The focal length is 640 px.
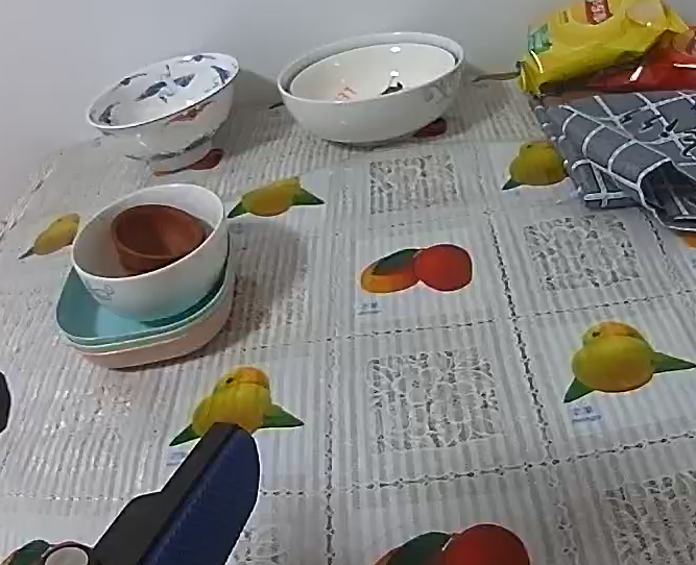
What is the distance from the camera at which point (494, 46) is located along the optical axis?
28.45 inches

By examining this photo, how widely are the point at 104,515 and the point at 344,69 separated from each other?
53.9 cm

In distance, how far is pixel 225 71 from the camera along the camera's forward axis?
27.62 inches

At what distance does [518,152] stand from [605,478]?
0.345 m

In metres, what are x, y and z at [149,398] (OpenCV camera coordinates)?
(-0.141, 0.080, 0.431)

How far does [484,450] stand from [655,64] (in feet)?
1.527

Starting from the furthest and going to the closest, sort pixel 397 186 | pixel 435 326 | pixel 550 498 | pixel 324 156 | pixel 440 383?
pixel 324 156 > pixel 397 186 > pixel 435 326 > pixel 440 383 > pixel 550 498

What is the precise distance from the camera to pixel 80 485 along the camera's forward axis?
1.253 feet

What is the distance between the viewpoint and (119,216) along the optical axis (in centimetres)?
47.4

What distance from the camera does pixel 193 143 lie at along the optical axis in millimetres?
659

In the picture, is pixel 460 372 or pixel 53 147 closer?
pixel 460 372

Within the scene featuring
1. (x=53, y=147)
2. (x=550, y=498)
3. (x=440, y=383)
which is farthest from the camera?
(x=53, y=147)

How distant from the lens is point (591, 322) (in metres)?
0.404

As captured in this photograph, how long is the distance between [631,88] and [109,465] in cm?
59.8

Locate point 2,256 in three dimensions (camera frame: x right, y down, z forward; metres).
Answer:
(-0.378, -0.023, 0.624)

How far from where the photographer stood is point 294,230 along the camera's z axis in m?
0.548

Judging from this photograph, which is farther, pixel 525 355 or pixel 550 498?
pixel 525 355

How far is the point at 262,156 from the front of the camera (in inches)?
26.09

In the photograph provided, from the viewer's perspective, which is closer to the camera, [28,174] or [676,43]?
[676,43]

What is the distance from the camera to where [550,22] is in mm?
634

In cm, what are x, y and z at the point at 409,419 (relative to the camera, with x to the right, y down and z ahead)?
(3.5, 8.1, 37.4)

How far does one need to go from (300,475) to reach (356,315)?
133mm

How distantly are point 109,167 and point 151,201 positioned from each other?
268mm
